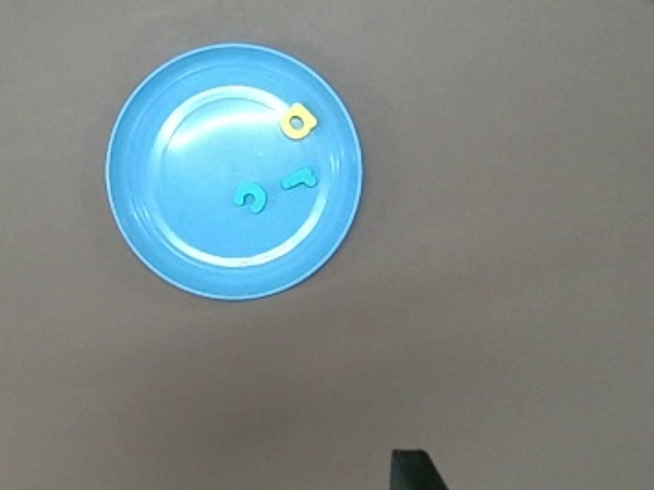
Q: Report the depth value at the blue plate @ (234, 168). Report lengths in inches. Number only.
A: 22.3
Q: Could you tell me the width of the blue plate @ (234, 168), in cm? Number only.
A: 19.8
